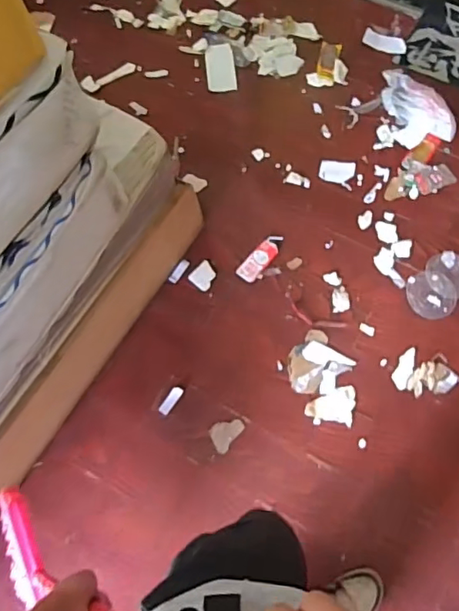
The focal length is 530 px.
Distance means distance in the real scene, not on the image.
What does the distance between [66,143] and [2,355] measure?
389mm

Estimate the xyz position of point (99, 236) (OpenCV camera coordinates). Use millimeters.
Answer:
(-262, -147, 1099)

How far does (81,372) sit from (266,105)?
1023 millimetres

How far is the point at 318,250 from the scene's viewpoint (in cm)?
152.1

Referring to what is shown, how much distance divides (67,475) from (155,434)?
0.218 meters

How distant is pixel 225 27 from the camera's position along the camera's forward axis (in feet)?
6.066

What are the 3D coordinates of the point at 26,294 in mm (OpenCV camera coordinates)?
(-353, -28, 974)

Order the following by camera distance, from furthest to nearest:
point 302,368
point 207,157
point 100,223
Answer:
point 207,157
point 302,368
point 100,223

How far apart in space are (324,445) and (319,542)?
20.8 centimetres

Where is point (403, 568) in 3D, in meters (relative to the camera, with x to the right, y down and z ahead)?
(0.397, 0.579, 1.269)

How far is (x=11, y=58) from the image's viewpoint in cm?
71.4

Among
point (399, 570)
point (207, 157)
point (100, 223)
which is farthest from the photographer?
point (207, 157)

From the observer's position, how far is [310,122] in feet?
5.486

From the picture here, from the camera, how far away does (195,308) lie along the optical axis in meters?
1.520

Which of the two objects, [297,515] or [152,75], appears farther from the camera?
[152,75]

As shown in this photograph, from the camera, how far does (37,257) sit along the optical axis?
3.145 ft

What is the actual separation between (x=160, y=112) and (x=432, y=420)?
127.8 centimetres

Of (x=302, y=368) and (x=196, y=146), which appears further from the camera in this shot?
(x=196, y=146)

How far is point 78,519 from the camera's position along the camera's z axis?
1344mm

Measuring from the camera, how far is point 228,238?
5.109 feet

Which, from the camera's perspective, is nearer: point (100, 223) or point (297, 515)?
point (100, 223)

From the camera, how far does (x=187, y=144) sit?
1.697 metres

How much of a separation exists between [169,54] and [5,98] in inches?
49.49
